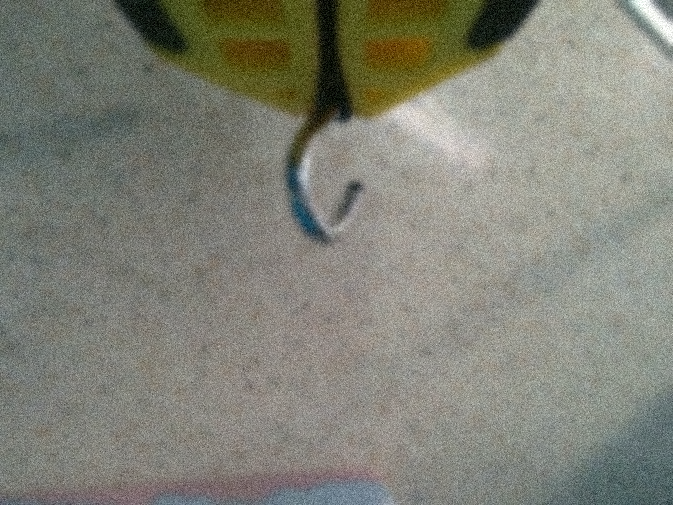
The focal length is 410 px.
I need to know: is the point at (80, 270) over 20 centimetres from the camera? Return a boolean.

false

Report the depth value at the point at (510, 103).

18.4 centimetres

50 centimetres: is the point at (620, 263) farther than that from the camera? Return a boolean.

false

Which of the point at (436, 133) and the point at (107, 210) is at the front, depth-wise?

the point at (107, 210)

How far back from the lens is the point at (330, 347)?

17.6 centimetres

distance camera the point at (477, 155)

18.3 centimetres

